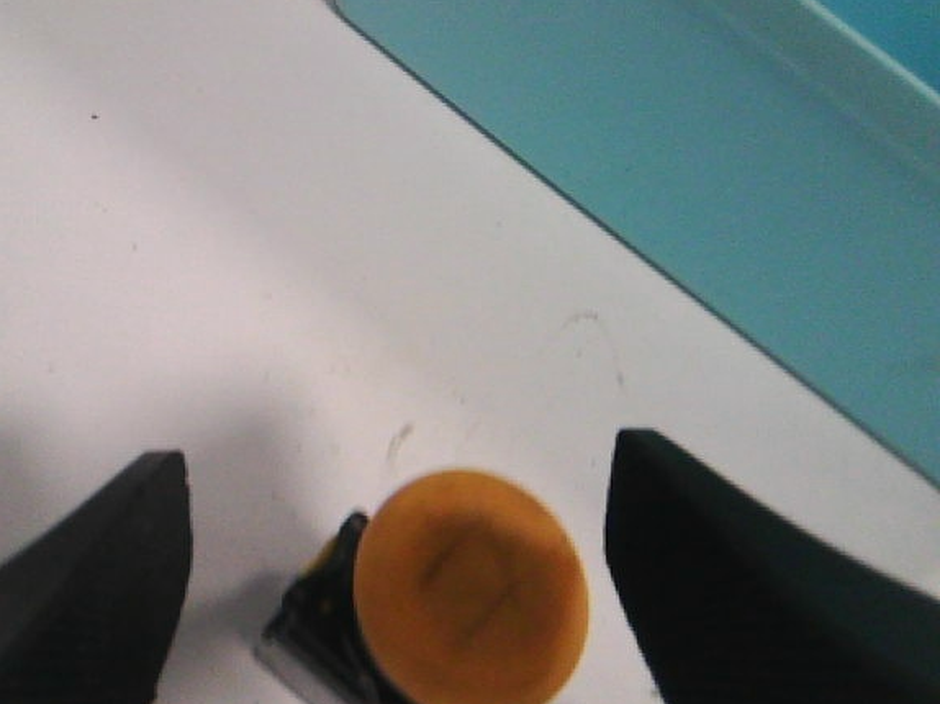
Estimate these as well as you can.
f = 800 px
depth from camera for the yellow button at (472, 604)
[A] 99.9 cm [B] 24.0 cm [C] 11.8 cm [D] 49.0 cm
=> [C]
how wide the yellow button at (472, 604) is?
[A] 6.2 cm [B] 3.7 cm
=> [B]
